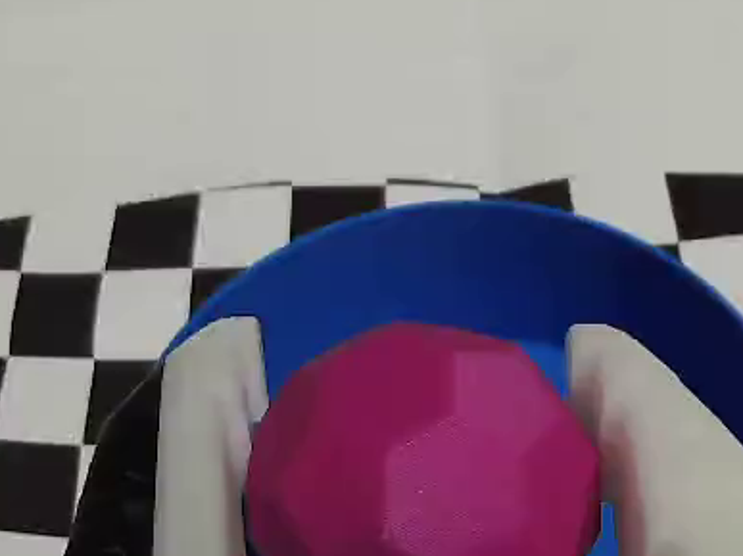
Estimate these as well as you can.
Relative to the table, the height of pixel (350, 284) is 2.4 cm.
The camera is 17.4 cm above the table.
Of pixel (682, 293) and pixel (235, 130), pixel (682, 293) is higher.
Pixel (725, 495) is 9.6 cm above the table.
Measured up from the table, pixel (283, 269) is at 3.5 cm.
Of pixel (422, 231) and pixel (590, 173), pixel (590, 173) is lower.
